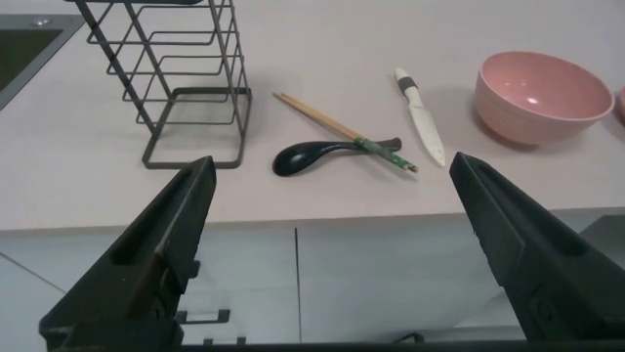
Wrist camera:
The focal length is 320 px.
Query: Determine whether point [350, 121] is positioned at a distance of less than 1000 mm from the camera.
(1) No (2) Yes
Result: 2
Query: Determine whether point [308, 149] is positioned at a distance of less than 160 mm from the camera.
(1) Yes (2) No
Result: 2
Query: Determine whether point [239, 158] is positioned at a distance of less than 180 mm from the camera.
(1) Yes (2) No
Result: 2
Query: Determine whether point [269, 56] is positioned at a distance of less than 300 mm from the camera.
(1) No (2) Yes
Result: 1
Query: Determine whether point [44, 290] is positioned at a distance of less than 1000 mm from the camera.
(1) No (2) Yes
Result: 2
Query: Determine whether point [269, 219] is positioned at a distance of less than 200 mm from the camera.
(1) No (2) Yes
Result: 1
